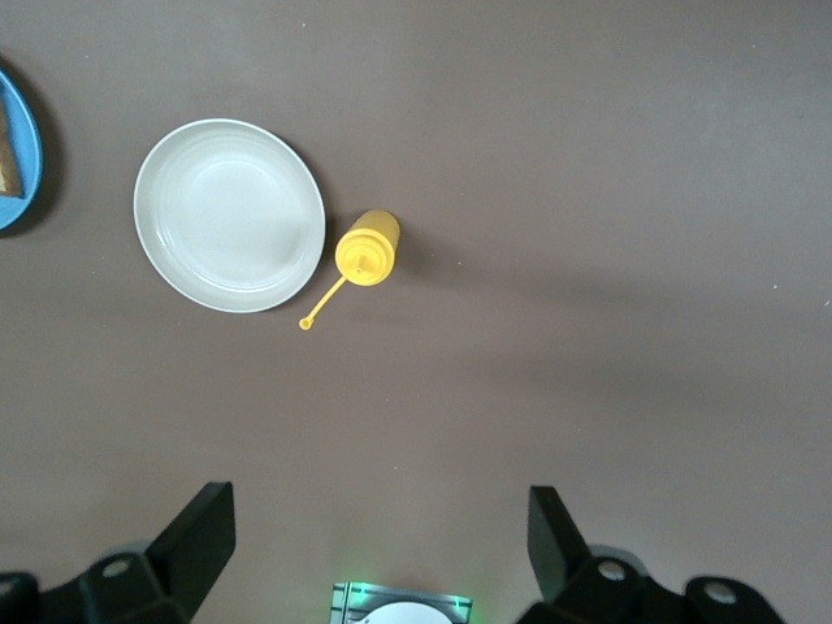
Q: Which side edge, right or left, would the beige plate located at (228, 215) leave the frame through if it took the longest horizontal path out?
[A] left
[B] right
A: B
Q: If we cropped this photo down to only its right half, would the beige plate located at (228, 215) still be in it?
[A] yes
[B] no
A: B
